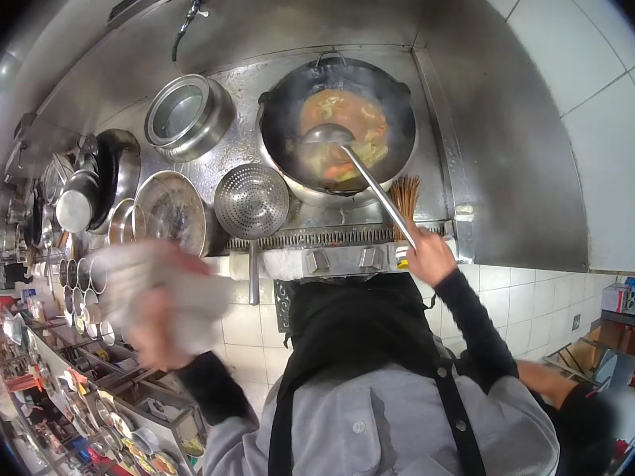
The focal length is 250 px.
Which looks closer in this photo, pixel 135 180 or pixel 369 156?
pixel 369 156

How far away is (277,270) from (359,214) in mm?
362

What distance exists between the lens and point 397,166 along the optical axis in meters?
0.619

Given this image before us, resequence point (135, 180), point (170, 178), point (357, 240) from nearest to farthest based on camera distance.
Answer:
point (170, 178) → point (357, 240) → point (135, 180)

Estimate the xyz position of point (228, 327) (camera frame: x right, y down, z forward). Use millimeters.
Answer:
(-646, 637, 1594)

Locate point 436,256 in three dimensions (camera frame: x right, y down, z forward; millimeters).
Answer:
(204, 31, 382)

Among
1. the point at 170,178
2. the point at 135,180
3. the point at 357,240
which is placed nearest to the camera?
the point at 170,178

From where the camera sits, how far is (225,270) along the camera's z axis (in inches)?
31.49

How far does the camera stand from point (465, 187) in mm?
696

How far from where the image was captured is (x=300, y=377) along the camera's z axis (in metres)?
0.281

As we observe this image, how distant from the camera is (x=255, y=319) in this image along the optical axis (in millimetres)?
1559

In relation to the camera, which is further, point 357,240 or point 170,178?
point 357,240

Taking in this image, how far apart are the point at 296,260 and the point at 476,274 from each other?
140.2 centimetres

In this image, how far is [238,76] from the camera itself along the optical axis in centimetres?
86.3

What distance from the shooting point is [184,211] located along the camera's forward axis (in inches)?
25.31

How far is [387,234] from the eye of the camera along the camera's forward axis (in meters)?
0.802

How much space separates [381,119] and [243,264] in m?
0.634

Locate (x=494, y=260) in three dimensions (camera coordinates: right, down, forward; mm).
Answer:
(553, 68, 615)

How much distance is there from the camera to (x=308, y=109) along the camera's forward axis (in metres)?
0.712

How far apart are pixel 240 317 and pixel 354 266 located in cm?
116.9

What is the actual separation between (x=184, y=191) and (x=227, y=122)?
1.302ft

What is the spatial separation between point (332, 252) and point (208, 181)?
0.551 m
